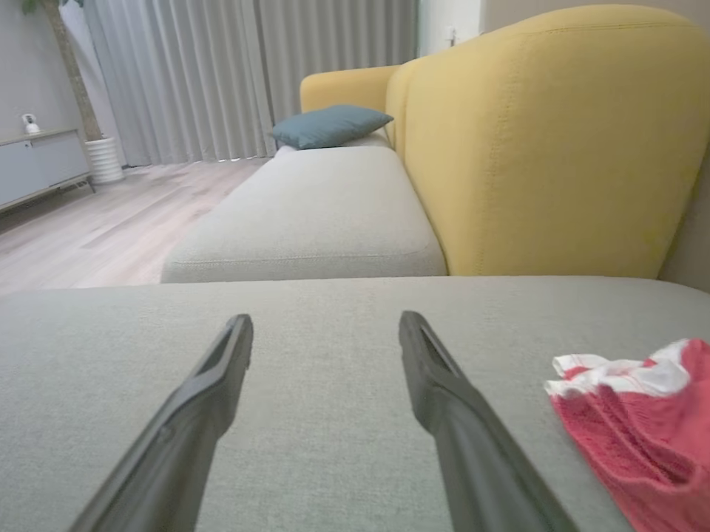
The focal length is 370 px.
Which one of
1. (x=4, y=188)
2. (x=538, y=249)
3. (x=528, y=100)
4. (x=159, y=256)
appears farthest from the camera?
(x=4, y=188)

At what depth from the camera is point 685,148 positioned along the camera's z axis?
1.703ft

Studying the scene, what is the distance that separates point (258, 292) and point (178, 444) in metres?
0.416

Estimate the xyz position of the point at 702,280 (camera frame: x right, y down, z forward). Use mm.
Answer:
(497, 21, 549)

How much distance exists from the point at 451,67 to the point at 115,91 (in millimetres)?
4028

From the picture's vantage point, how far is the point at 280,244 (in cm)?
69.4

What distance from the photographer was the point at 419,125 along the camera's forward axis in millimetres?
1149

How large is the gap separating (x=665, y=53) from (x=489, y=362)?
46.0 cm

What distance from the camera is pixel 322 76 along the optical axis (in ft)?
9.089

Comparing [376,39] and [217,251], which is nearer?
[217,251]

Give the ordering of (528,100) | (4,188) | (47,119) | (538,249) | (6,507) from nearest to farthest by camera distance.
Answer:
(6,507) < (528,100) < (538,249) < (4,188) < (47,119)

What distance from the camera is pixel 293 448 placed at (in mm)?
248

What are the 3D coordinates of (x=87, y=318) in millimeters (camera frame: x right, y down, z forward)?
(-340, 65, 427)

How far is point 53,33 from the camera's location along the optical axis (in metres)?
2.841

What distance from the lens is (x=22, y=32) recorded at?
2.565 m

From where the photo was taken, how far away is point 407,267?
673 millimetres

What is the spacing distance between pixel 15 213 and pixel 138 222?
52.20 inches

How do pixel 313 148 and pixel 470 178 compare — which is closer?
pixel 470 178

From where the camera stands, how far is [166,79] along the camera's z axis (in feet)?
11.536

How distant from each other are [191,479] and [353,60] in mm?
3883

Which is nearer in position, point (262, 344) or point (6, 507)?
point (6, 507)

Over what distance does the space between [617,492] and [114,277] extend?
1657 millimetres

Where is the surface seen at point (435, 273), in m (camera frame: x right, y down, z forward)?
(0.146, 0.016, 0.691)
